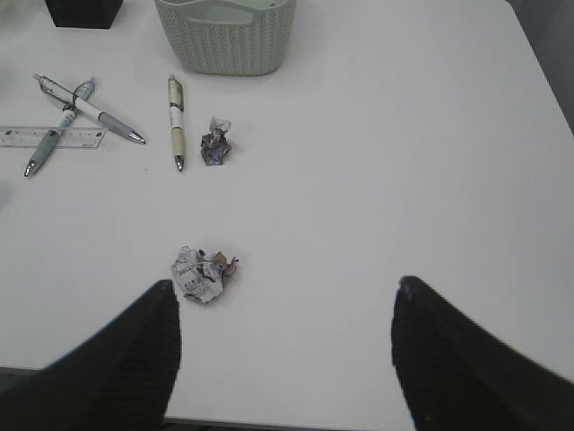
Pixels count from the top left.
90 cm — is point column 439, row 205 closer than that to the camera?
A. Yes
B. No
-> A
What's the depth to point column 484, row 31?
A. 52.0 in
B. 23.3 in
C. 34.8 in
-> B
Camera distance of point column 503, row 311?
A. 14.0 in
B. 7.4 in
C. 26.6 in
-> A
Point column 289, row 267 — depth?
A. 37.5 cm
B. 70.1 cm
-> A
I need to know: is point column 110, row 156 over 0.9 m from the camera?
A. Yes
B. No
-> B
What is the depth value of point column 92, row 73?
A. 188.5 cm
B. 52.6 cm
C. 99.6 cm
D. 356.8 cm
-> B
